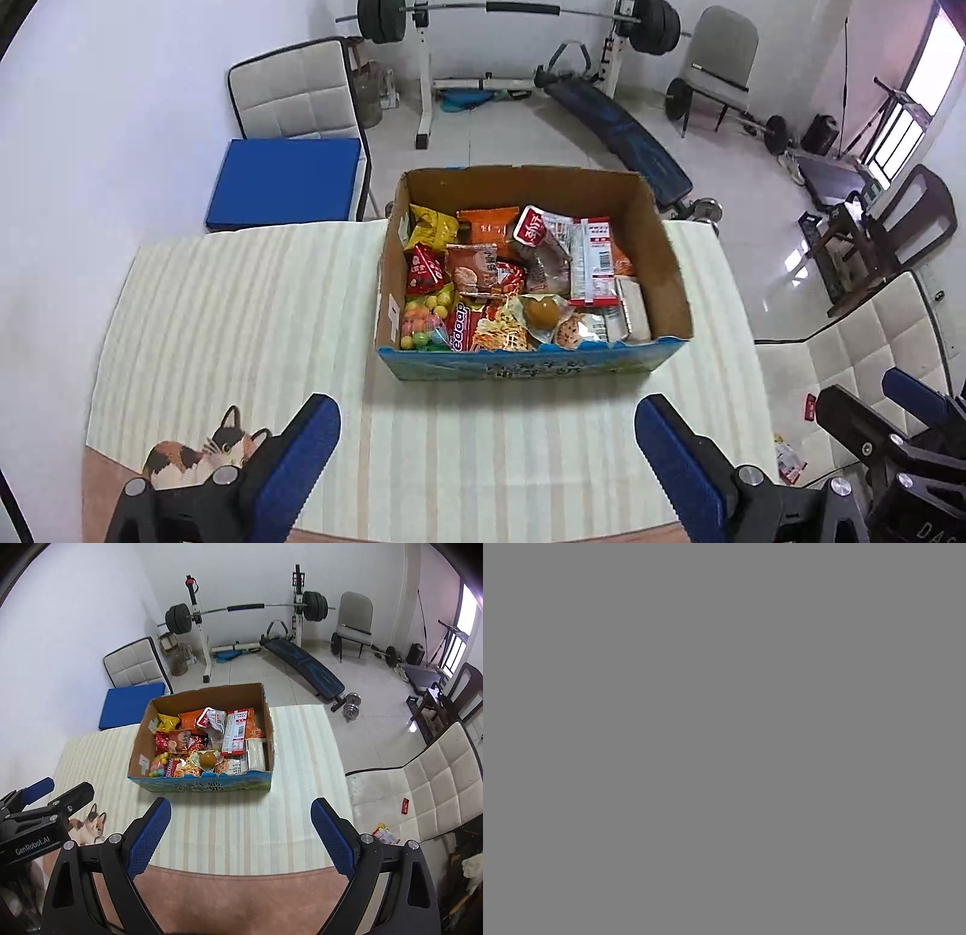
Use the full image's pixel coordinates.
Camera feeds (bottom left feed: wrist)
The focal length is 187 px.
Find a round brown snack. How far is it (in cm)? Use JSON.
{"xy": [208, 759], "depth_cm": 44.4}
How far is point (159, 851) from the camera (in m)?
0.378
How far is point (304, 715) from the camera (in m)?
0.528
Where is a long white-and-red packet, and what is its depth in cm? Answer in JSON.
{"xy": [236, 732], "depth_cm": 45.9}
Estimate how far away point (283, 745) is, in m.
0.488
